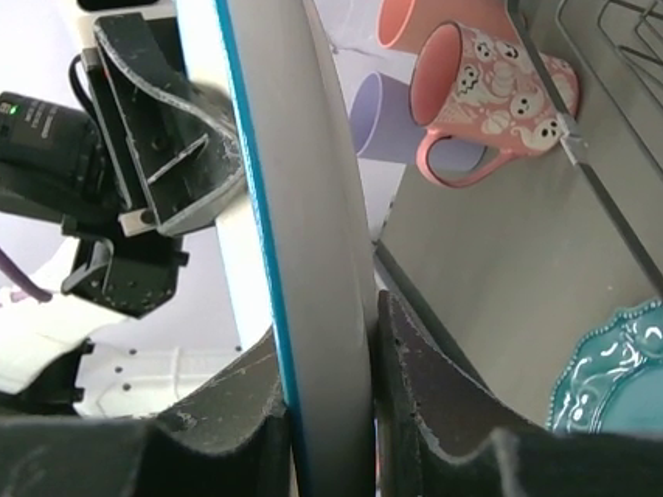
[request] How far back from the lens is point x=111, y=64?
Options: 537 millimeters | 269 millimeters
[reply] 269 millimeters
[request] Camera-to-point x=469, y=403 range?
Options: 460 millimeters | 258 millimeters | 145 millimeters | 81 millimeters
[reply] 81 millimeters
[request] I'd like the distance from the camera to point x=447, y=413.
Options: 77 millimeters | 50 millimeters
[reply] 77 millimeters
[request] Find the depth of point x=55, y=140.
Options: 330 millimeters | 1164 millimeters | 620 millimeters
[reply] 330 millimeters
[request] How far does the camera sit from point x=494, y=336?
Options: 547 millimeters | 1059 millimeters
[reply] 547 millimeters
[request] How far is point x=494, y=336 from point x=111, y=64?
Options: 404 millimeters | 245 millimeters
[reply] 404 millimeters
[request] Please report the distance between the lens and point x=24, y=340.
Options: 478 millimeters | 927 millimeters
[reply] 478 millimeters
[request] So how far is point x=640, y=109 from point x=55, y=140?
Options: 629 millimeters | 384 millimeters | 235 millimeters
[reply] 384 millimeters
